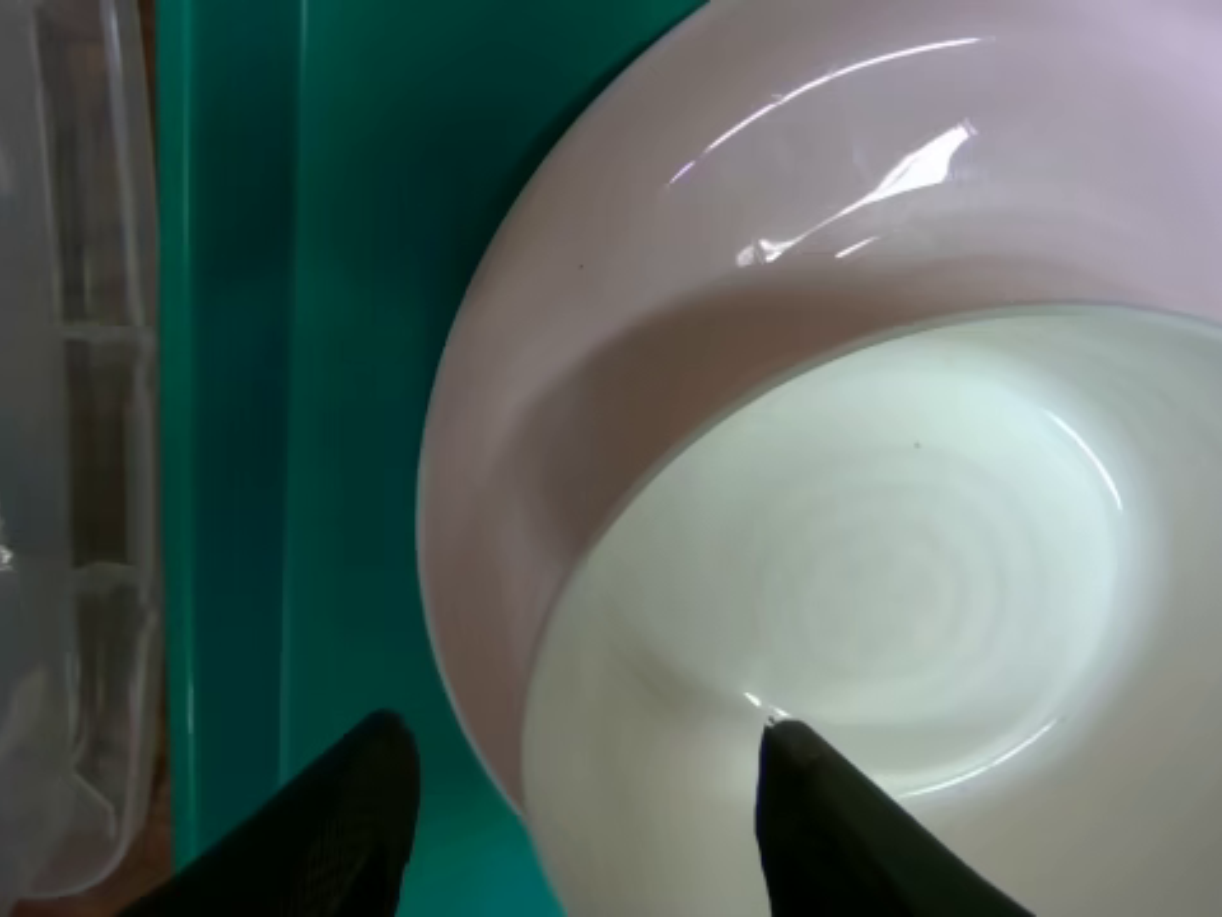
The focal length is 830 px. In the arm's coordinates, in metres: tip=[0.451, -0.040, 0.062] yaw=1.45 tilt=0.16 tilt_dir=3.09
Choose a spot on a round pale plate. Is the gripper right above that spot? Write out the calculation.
Round pale plate: pixel (856, 166)
Spot straight below the gripper: (587, 584)
Gap right in the image ≈ 0.038 m
Gap up in the image ≈ 0.066 m
Image right, in the arm's axes = (cos(yaw), sin(yaw)) = (cos(1.45), sin(1.45)) = (0.121, 0.993)
Image up, in the arm's axes = (-sin(yaw), cos(yaw)) = (-0.993, 0.121)
Move = gap right * image right + gap up * image up = 0.038 * (0.121, 0.993) + 0.066 * (-0.993, 0.121) = (-0.061, 0.046) m
New position = tip + move = (0.451, -0.040) + (-0.061, 0.046) = (0.390, 0.006) m
Distance to move = sqrt((-0.061)^2 + 0.046^2) = 0.076 m
Lined up (within 0.02 m)? 0.076 >= 0.02, so no
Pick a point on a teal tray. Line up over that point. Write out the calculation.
Teal tray: pixel (365, 118)
Spot straight below the gripper: (587, 584)
Gap right in the image ≈ -0.037 m
Gap up in the image ≈ 0.073 m
Image right, in the arm's axes = (cos(yaw), sin(yaw)) = (cos(1.45), sin(1.45)) = (0.121, 0.993)
Image up, in the arm's axes = (-sin(yaw), cos(yaw)) = (-0.993, 0.121)
Move = gap right * image right + gap up * image up = -0.037 * (0.121, 0.993) + 0.073 * (-0.993, 0.121) = (-0.077, -0.028) m
New position = tip + move = (0.451, -0.040) + (-0.077, -0.028) = (0.374, -0.068) m
Distance to move = sqrt((-0.077)^2 + (-0.028)^2) = 0.082 m
Lined up before moving (within 0.02 m)? 0.082 >= 0.02, so no
